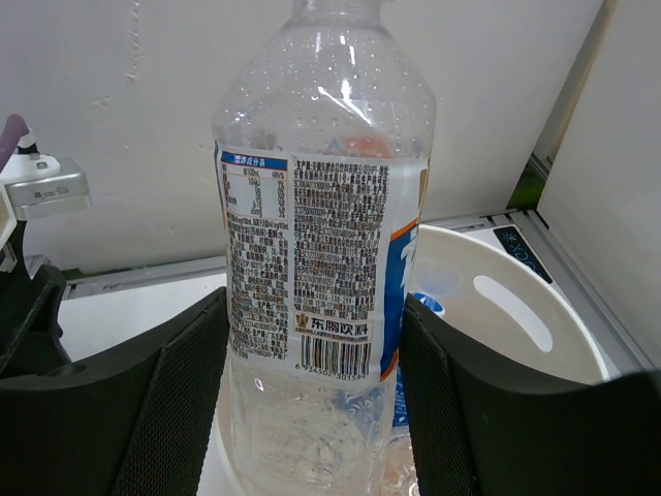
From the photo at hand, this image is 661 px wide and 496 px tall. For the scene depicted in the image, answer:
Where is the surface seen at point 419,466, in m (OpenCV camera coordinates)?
(0.024, 0.057, 0.108)

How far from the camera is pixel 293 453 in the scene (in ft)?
0.460

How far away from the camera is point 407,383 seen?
124 millimetres

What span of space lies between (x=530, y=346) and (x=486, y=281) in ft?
0.153

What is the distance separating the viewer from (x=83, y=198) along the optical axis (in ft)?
0.808

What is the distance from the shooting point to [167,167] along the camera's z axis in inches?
20.19

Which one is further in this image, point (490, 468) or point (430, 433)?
point (430, 433)

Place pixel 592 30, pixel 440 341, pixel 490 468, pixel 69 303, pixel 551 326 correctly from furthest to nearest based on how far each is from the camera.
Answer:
pixel 69 303, pixel 592 30, pixel 551 326, pixel 440 341, pixel 490 468

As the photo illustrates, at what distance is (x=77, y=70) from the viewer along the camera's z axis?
406mm

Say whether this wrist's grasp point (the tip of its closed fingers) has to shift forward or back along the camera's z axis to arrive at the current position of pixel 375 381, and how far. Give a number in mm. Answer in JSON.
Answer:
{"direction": "back", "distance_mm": 24}

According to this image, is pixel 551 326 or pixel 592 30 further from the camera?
pixel 592 30

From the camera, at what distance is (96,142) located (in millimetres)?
469

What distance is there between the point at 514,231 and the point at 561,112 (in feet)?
0.569

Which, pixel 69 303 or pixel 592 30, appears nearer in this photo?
pixel 592 30

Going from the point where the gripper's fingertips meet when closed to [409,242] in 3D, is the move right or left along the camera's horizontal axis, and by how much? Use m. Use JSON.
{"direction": "right", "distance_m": 0.028}

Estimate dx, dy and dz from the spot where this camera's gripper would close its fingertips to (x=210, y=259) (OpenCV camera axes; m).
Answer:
(-0.180, -0.008, 0.476)

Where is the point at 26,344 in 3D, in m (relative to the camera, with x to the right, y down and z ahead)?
(-0.187, 0.056, 0.246)

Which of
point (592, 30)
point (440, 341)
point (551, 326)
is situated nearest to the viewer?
point (440, 341)

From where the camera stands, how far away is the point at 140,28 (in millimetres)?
386

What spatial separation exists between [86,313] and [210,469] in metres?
0.281

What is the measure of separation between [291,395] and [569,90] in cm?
56.7

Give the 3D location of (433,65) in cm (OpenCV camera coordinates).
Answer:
(11.9, -21.9, 46.6)

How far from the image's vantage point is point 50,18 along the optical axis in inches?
14.48

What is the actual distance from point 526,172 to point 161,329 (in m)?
0.650

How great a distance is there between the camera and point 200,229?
0.606 metres

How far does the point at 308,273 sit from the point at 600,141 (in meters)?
0.510

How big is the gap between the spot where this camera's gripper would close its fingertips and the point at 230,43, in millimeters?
362
